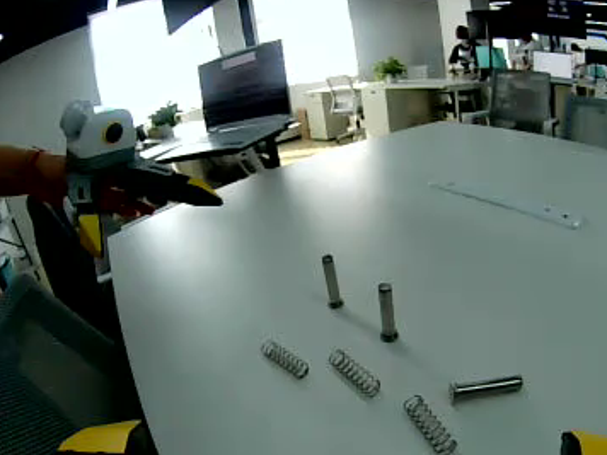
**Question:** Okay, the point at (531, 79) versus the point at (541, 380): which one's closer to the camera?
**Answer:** the point at (541, 380)

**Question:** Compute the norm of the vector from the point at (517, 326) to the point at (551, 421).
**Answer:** approx. 11.0 cm

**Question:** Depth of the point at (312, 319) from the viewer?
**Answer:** approx. 35.6 cm

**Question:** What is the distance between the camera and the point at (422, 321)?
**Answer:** approx. 32.0 cm

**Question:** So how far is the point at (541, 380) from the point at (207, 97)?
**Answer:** approx. 114.1 cm

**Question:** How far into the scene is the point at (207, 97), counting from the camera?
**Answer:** approx. 108.9 cm

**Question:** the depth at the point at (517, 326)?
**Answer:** approx. 28.0 cm

